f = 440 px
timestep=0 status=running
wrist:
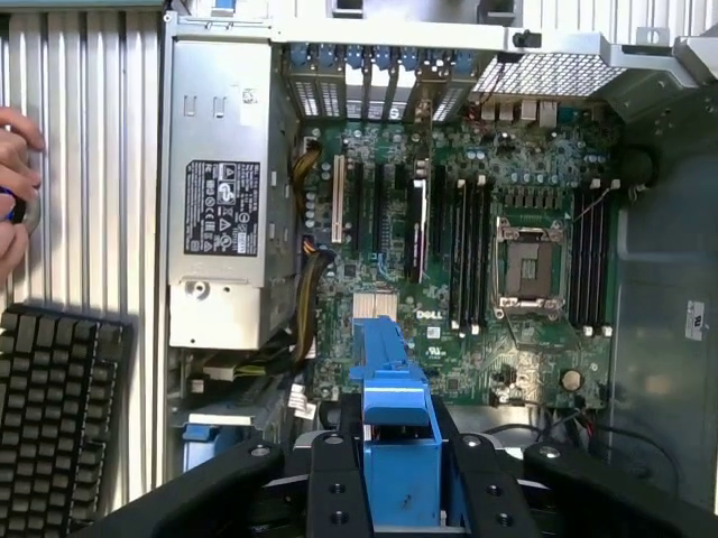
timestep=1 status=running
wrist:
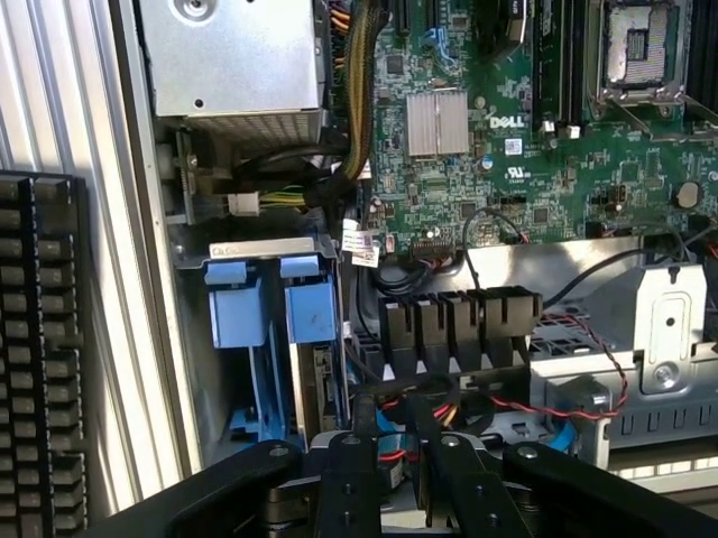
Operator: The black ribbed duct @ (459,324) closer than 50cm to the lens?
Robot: yes
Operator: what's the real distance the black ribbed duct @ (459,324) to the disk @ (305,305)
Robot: 11.7cm
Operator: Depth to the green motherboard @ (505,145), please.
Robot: 33.2cm
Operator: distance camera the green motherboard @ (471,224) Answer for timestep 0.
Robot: 44.4cm
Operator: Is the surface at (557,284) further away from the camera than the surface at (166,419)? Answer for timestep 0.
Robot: yes
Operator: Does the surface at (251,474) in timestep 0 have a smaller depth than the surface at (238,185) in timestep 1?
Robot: yes
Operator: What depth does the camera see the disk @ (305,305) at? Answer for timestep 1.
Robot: 19.7cm
